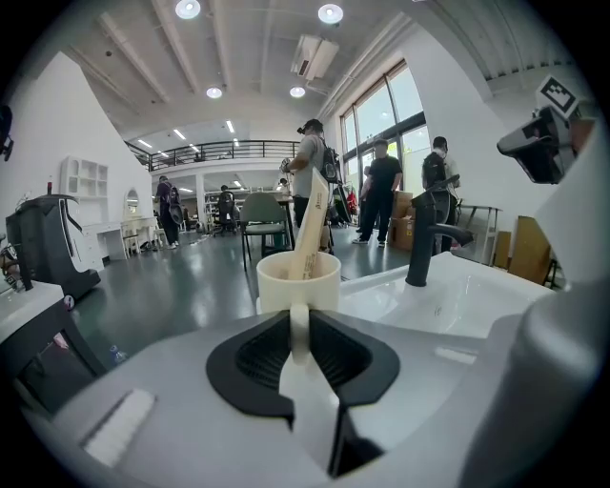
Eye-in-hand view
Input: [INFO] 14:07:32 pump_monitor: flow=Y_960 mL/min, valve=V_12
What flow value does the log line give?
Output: The log line gives a flow of Y_960 mL/min.
Input: What distance is the spot at (197, 190) from the camera at, in feet?
Output: 15.5 ft
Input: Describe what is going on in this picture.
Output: A gripper is at a cup with a flat, light-coloured item standing in it, next to a white sink. Behind it is a large, open indoor space with a dark, shiny floor, tall windows and an upper level with a railing. Several people are standing around the room.
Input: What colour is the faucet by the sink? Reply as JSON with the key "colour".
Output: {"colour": "black"}
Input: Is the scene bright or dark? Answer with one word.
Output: Bright
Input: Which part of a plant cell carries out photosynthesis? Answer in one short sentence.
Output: Photosynthesis takes place in the chloroplasts.
